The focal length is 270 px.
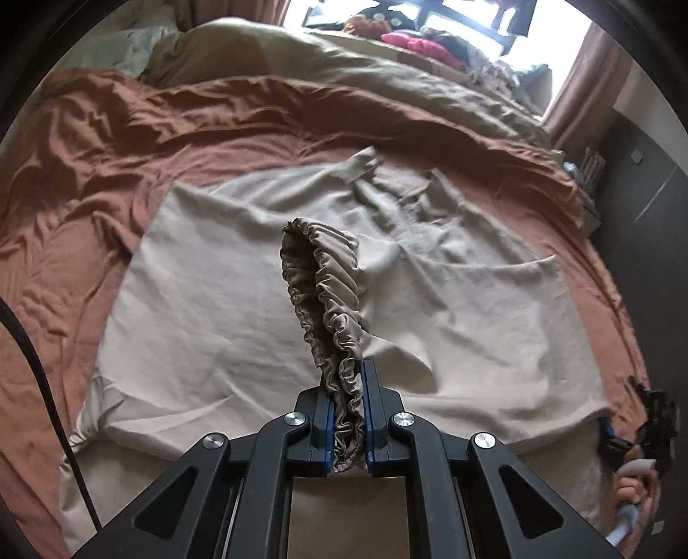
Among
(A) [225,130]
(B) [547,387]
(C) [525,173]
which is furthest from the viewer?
(C) [525,173]

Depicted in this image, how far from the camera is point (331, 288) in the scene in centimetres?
10.5

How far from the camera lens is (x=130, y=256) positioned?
21.7cm

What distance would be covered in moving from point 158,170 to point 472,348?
0.482 meters

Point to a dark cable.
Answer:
(38, 367)

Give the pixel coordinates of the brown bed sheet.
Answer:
(108, 172)

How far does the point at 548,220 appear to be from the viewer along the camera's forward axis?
479 millimetres

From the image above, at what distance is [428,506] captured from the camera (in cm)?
4.3

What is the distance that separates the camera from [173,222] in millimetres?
236

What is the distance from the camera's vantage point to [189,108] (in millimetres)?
374

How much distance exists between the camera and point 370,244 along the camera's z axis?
0.876ft

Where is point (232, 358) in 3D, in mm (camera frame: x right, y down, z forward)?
(-86, 46, 186)

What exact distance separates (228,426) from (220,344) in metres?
0.065

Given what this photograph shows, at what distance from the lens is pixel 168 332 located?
0.181 metres

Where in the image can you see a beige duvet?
[301,65]

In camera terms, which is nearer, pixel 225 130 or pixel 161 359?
pixel 161 359

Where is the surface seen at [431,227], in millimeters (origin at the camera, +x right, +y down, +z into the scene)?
(113, -92, 329)

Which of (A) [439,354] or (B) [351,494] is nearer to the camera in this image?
(B) [351,494]

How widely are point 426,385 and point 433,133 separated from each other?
19.06 inches

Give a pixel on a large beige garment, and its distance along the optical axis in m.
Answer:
(241, 310), 0.209 m

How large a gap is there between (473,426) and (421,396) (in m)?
0.056
